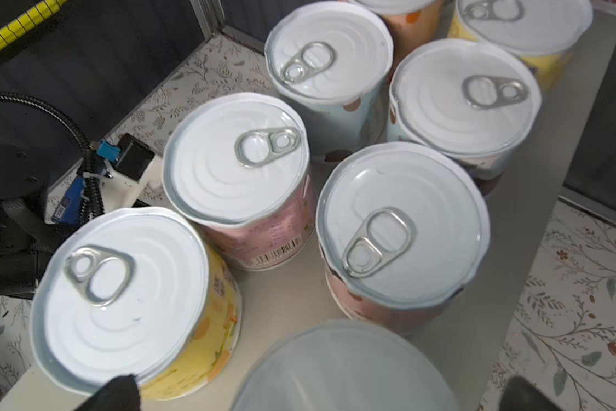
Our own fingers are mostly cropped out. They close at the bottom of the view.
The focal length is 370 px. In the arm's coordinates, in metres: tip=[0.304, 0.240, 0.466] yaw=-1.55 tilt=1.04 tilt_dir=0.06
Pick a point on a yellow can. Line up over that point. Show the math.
Yellow can: at (122, 301)
Spot straight below the gripper: (318, 403)
Gap right in the image ≈ -0.084 m
Gap up in the image ≈ 0.039 m
Image right, in the arm's axes = (cos(yaw), sin(yaw)) = (cos(-1.55), sin(-1.55)) = (0.021, -1.000)
Image up, in the arm's axes = (-sin(yaw), cos(yaw)) = (1.000, 0.021)
Move = gap right × image right + gap up × image up = -0.084 × (0.021, -1.000) + 0.039 × (1.000, 0.021) = (0.037, 0.085) m
Target = tip + move = (0.304, 0.240) + (0.037, 0.085) = (0.341, 0.325) m
Distance to move = √(0.037² + 0.085²) = 0.093 m
Lined up to begin with (within 0.02 m)? 0.093 ≥ 0.02, so no
